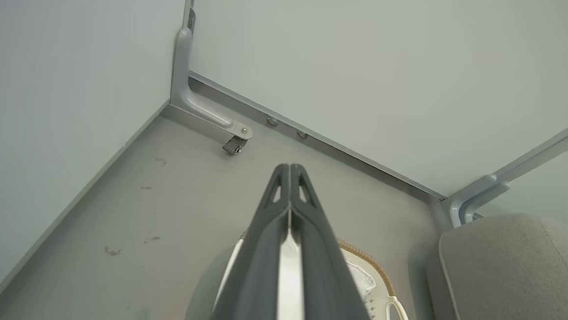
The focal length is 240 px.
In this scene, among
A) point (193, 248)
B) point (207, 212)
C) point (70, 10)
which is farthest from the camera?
point (207, 212)

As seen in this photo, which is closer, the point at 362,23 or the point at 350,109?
the point at 362,23

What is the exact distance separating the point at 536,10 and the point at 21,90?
2.543ft

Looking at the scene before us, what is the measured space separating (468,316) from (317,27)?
678 mm

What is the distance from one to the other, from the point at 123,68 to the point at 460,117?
2.427 feet

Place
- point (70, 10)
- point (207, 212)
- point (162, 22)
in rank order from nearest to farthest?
point (70, 10) < point (162, 22) < point (207, 212)

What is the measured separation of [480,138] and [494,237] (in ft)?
0.929

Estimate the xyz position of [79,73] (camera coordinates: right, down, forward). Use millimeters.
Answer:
(-228, -97, 257)

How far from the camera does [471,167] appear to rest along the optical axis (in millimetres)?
720

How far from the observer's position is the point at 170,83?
514 millimetres

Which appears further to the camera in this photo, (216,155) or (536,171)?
(536,171)

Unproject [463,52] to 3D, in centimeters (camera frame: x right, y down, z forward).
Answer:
(38.4, -23.0, 49.9)

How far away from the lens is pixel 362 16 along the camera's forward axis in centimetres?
48.7

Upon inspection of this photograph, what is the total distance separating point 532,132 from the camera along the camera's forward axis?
23.79 inches

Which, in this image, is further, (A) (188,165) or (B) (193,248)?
(A) (188,165)

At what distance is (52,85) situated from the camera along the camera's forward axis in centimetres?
23.0

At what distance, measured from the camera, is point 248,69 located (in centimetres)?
61.4

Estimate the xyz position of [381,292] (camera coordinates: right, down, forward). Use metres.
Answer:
(0.175, 0.237, 0.428)

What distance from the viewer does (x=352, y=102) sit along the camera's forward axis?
0.633 metres

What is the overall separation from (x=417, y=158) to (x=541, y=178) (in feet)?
1.278

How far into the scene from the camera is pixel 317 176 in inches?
28.86

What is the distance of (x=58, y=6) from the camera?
0.196 m

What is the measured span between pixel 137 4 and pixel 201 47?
12.13 inches
